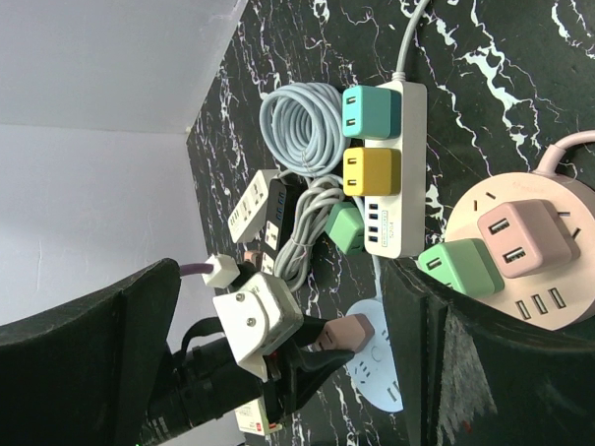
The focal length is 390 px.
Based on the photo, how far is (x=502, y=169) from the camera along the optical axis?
0.950 ft

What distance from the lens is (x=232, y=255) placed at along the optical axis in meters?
0.753

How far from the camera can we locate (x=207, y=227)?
2.871 feet

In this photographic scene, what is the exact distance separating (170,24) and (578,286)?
0.720 metres

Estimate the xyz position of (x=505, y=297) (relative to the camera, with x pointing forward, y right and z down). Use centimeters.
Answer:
(26.2, 14.3, 5.1)

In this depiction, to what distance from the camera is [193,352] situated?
304mm

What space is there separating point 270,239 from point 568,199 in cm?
38.2

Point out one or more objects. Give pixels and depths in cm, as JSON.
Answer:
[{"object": "hub", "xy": [379, 378], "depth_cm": 37.5}, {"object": "white power strip", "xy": [410, 160], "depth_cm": 33.9}, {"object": "plug", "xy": [349, 330], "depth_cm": 36.7}]

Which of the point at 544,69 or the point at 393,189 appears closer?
the point at 544,69

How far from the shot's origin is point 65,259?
30.11 inches

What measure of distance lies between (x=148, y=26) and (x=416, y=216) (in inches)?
23.78

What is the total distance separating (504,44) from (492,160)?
0.280 ft

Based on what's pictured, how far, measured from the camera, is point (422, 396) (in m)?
0.103

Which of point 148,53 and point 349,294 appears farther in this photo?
point 148,53

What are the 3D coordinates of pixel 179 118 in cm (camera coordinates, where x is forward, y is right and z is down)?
(93.1, -28.4, -25.1)

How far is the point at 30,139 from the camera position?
2.693ft

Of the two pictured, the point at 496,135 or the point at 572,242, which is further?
the point at 496,135

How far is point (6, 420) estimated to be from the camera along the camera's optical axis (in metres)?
0.061
